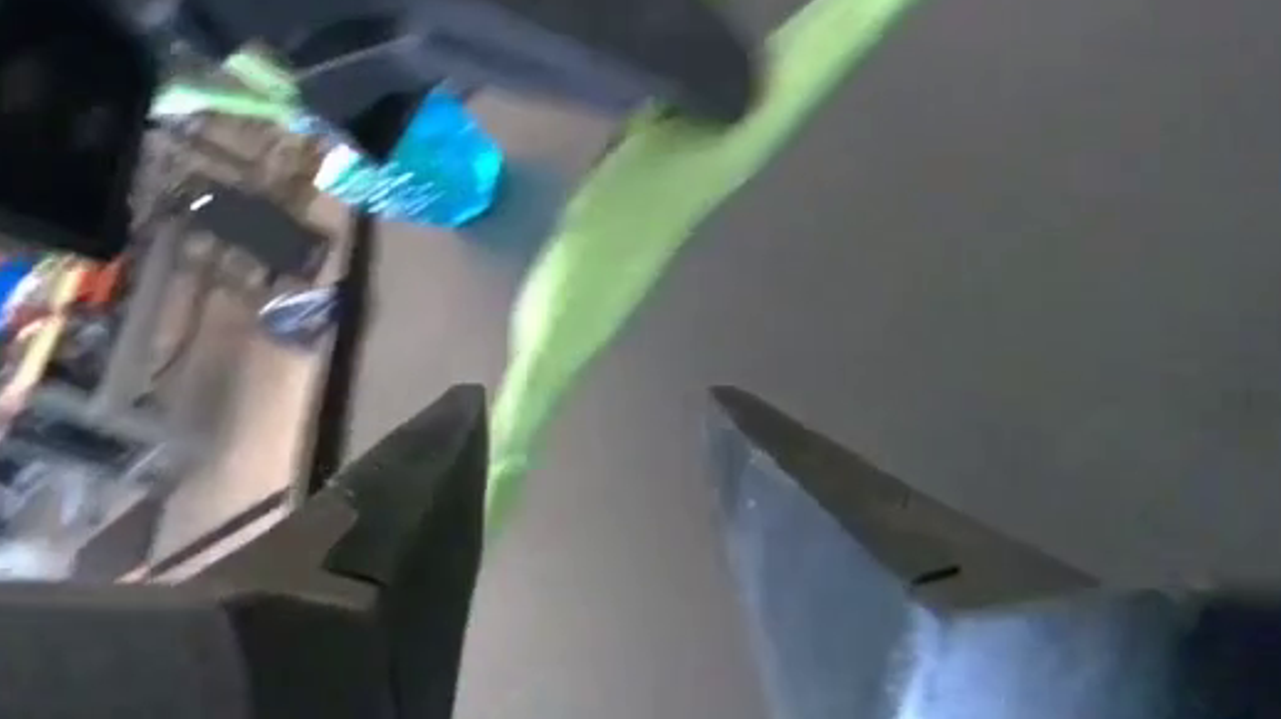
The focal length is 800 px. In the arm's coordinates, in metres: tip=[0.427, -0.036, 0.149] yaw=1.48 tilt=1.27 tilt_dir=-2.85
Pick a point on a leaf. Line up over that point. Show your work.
Leaf: pixel (587, 295)
Going straight down, the gripper lands at: (605, 427)
Error right in the image ~ 0.008 m, ignoring height (the point only appears left of the landing spot because of the viewpoint)
Error up in the image ~ 0.014 m
Image right, in the arm's axes = (cos(yaw), sin(yaw)) = (cos(1.48), sin(1.48)) = (0.091, 0.996)
Image up, in the arm's axes = (-sin(yaw), cos(yaw)) = (-0.996, 0.091)
Move = error right * image right + error up * image up = 0.008 * (0.091, 0.996) + 0.014 * (-0.996, 0.091) = (-0.013, 0.009) m
Target = tip + move = (0.427, -0.036) + (-0.013, 0.009) = (0.414, -0.027) m
Length of the move = sqrt((-0.013)**2 + 0.009**2) = 0.016 m
Lined up to begin with (within 0.02 m)? 0.016 < 0.02, so yes
